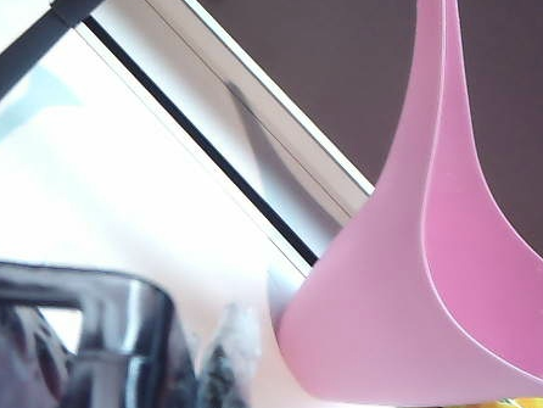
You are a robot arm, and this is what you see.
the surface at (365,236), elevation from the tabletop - 0.144 m.
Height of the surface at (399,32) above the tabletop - 0.165 m.
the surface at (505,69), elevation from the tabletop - 0.211 m.
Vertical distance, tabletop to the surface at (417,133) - 0.216 m.
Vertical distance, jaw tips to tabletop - 0.300 m.
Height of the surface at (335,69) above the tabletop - 0.087 m.
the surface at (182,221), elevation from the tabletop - 0.000 m.
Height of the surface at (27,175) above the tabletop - 0.000 m.
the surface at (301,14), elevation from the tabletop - 0.104 m.
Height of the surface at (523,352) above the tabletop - 0.150 m.
